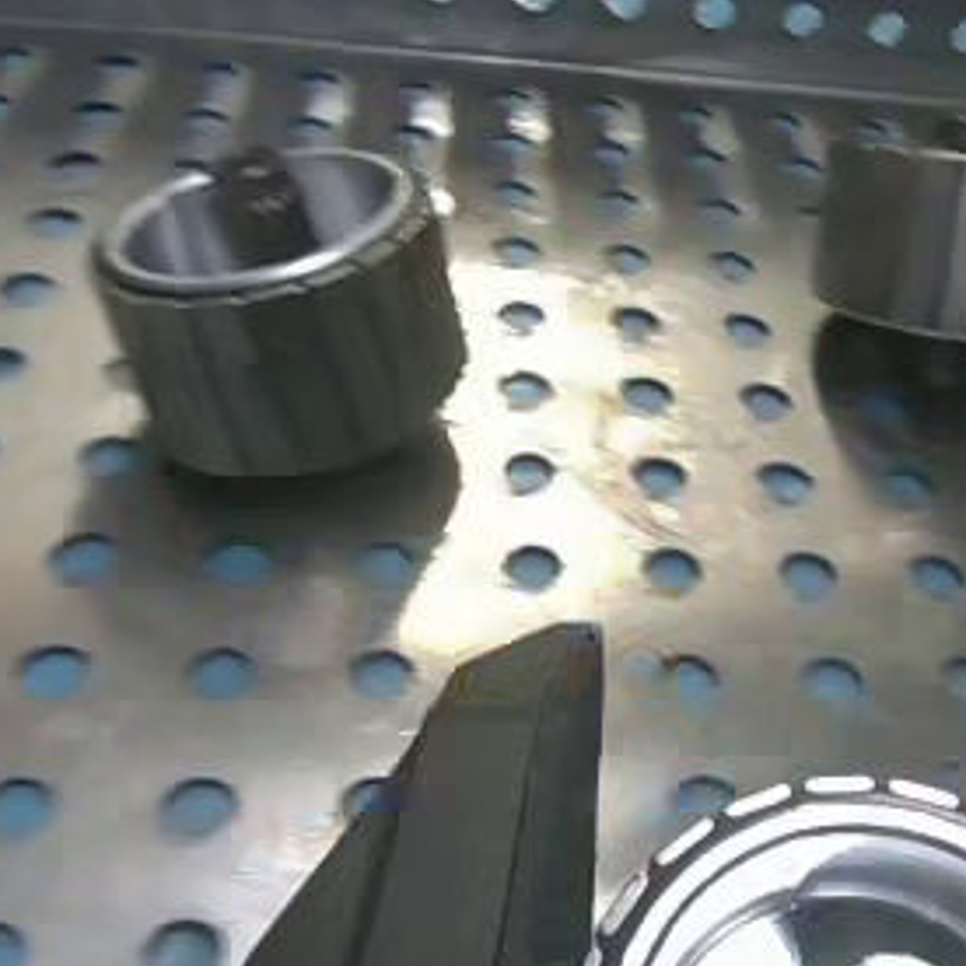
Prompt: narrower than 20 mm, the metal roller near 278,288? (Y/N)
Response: N.

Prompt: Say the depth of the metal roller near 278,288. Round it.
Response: 14 cm.

